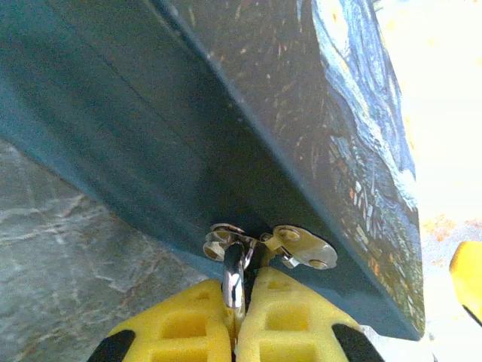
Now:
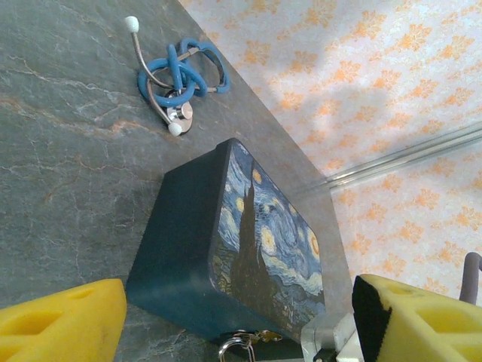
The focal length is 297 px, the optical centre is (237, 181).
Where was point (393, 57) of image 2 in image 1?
out of view
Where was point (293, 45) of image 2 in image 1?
out of view
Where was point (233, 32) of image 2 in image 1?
out of view
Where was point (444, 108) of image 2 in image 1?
out of view
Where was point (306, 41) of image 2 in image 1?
out of view
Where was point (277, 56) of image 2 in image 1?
out of view
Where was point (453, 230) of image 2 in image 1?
out of view
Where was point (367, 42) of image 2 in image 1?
out of view
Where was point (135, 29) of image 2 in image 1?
out of view
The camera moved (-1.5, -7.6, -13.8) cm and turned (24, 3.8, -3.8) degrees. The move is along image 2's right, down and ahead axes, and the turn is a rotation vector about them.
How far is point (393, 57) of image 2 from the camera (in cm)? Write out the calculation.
Match in image 1: out of view, so can't triangulate
Estimated depth: about 56.3 cm
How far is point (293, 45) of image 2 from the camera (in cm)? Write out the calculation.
Match in image 1: out of view, so can't triangulate
Estimated depth: about 53.1 cm
